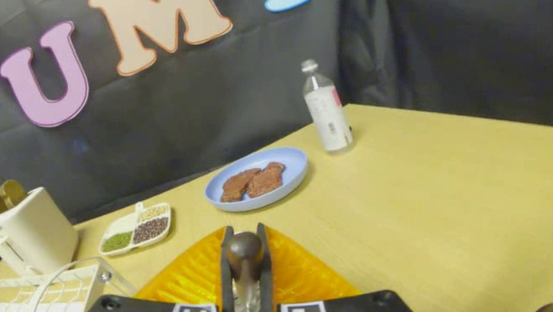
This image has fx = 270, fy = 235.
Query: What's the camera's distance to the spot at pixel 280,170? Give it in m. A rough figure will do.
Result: 0.53
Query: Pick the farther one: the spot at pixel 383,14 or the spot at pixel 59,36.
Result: spot at pixel 383,14
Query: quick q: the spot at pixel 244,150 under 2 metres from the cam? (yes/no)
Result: yes
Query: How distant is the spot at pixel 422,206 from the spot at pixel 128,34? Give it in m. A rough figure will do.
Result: 0.85
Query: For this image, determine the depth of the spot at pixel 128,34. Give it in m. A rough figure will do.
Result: 0.65
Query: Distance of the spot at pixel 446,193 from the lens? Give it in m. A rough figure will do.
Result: 0.29
